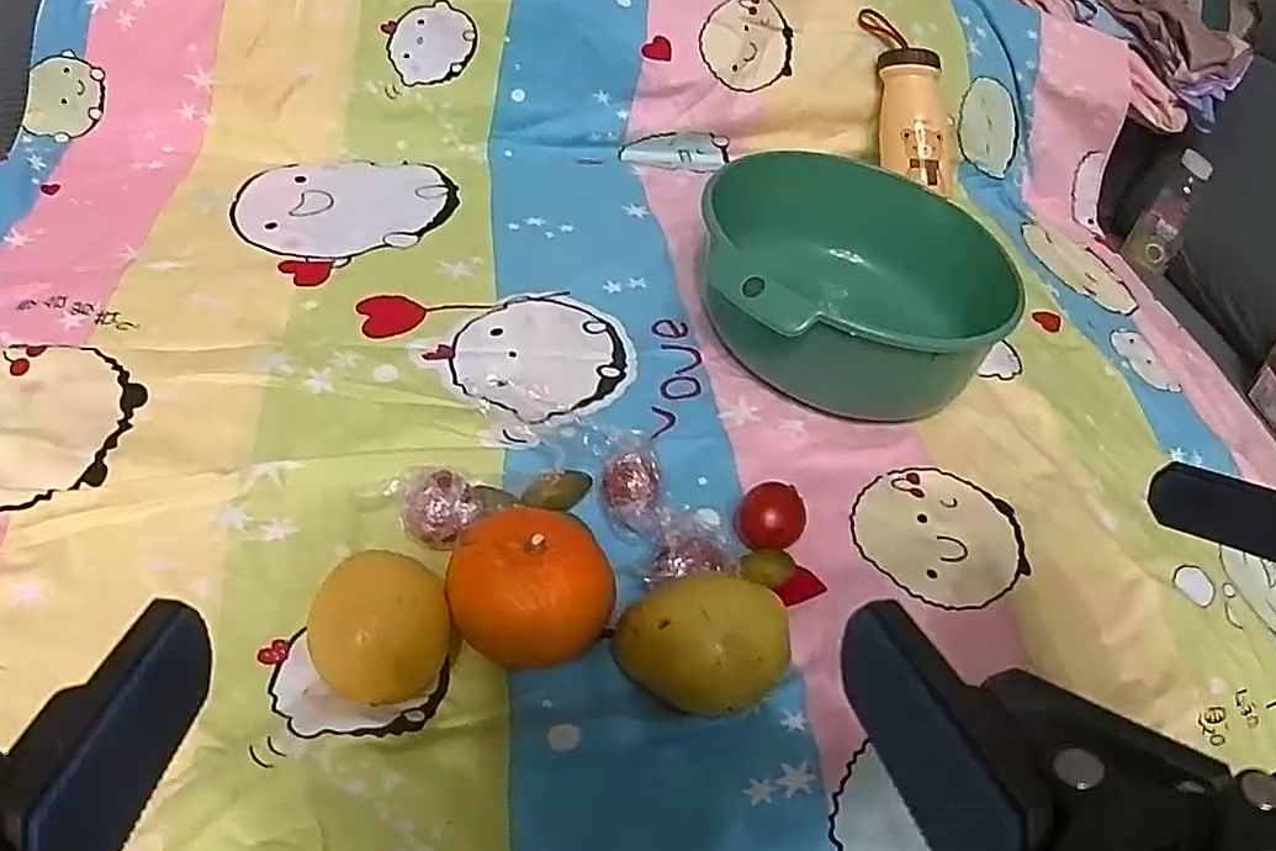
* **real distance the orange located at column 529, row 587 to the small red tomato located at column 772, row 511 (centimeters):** 13
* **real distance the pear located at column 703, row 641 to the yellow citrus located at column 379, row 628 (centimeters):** 11
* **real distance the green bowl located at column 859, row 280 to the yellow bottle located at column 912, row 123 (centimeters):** 21
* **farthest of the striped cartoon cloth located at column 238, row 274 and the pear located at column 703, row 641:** striped cartoon cloth
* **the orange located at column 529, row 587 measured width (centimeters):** 6
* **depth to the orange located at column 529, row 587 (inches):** 10
